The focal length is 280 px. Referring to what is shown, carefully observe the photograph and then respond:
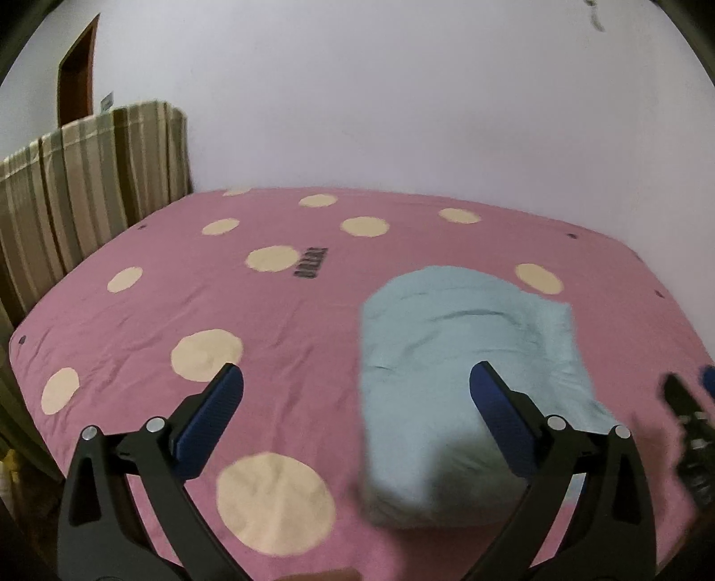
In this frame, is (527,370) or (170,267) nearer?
(527,370)

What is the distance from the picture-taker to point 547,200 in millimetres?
691

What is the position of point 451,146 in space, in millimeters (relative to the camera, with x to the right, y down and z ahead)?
(276, -428, 692)

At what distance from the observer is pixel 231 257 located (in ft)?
1.616

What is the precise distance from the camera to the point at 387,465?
15.0 cm

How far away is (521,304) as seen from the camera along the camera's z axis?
0.267 m

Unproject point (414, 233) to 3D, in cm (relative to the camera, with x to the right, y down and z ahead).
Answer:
(12.5, -12.8, 57.9)

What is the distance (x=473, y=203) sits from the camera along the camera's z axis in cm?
74.8

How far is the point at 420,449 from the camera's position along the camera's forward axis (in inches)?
5.79

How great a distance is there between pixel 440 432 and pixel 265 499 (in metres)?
0.154

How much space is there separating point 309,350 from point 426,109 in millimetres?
726

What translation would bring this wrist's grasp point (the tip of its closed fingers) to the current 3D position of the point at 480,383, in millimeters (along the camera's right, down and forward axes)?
(50, 2, -32)

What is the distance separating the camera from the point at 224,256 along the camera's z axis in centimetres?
49.5

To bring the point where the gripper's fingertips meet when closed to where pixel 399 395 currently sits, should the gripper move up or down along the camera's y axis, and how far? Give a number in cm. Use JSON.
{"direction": "down", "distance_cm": 4.2}

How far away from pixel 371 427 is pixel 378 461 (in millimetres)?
30

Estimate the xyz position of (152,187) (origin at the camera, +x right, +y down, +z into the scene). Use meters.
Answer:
(-0.759, -0.389, 0.752)

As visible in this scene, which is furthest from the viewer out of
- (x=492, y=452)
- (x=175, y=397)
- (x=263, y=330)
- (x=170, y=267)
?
(x=170, y=267)

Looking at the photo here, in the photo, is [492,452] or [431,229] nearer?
[492,452]

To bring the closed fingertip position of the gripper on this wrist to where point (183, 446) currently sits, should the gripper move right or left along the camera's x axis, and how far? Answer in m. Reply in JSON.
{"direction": "left", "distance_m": 0.049}

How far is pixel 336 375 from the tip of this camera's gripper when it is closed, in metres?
0.169

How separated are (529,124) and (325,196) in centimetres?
66.9

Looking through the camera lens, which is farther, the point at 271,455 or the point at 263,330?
the point at 263,330

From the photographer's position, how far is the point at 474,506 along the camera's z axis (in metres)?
0.119

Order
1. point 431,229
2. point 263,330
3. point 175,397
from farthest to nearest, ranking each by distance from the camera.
point 431,229 → point 263,330 → point 175,397

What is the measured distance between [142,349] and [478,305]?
42.1 cm

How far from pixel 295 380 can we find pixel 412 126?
742 mm

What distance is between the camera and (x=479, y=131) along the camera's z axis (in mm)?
643
